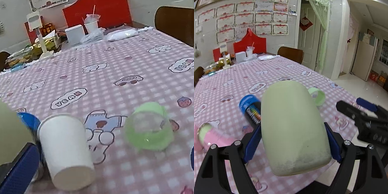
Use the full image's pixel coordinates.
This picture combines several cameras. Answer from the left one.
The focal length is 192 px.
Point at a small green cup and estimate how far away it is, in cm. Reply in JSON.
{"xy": [148, 131], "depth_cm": 27.8}
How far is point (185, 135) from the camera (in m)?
0.261
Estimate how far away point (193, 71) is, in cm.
41.9
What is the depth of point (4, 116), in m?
0.136
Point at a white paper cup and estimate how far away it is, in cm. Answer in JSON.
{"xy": [66, 149], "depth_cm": 21.3}
